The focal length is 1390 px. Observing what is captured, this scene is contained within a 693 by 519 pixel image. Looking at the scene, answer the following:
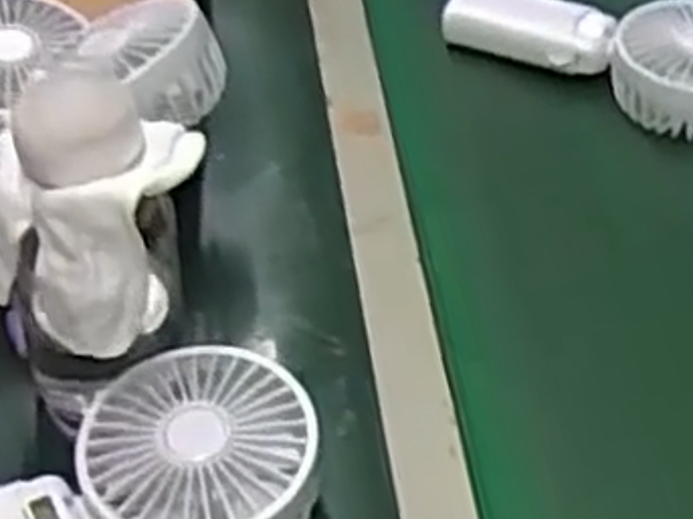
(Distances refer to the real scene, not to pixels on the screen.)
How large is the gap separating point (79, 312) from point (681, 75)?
36.2 cm

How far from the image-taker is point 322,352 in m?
0.58

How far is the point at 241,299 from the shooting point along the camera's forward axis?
0.60 meters

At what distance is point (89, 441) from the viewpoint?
512 millimetres

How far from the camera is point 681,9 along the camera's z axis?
29.37 inches

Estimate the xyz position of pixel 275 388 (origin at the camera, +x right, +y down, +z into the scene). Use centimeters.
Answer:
(-2.7, 4.8, 52.4)

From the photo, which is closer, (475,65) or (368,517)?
(368,517)

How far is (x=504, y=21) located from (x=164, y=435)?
346 mm

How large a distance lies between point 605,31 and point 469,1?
0.251ft

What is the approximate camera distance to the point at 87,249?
1.570 feet

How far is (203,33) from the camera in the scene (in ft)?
1.96

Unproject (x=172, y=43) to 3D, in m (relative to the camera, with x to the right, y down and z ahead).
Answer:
(-0.075, -0.093, 0.595)

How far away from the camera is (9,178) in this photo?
0.49 meters

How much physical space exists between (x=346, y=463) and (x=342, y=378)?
4.3 centimetres

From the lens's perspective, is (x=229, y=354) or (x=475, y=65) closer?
(x=229, y=354)

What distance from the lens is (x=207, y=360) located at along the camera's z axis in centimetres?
53.9

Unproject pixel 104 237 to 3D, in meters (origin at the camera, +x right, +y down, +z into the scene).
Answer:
(-0.083, -0.008, 0.475)

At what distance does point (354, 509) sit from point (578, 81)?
0.31m

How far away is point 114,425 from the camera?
516 millimetres

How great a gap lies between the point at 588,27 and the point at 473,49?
2.49 inches
